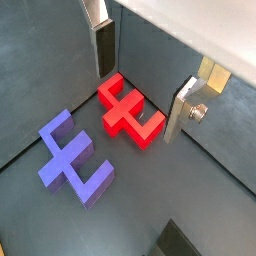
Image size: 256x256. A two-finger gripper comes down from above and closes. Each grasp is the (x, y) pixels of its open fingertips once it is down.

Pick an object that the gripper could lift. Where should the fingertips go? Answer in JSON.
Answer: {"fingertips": [[67, 190], [98, 147]]}

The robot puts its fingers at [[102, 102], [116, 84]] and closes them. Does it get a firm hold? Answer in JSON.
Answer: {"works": false, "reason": "too_narrow"}

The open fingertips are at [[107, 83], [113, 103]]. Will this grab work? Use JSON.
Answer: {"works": false, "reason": "finger_hits_object"}

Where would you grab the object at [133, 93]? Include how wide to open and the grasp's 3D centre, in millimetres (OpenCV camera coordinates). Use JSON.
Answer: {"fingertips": [[124, 134], [144, 102]], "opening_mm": 88, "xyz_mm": [23, -20, 364]}

